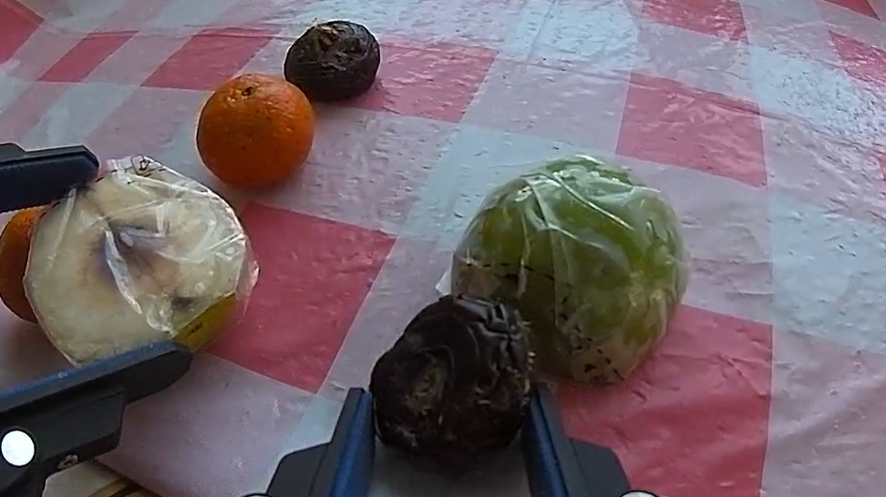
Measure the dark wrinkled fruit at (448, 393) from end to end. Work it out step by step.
Actual span ≈ 3.5 cm
Edges: (426, 461), (480, 299)
Apparent span = √((480 - 426)² + (461 - 299)²) = 171 px
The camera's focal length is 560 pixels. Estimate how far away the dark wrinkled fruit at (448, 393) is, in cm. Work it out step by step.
Distance = focal length · actual span / apparent span = 560 · 3.5 / 171 = 11.5 cm
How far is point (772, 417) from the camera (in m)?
0.12
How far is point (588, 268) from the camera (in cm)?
12.3
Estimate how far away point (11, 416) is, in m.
0.08
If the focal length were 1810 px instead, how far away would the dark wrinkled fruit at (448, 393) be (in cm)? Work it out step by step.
Distance = focal length · actual span / apparent span = 1810 · 3.5 / 171 = 37.0 cm
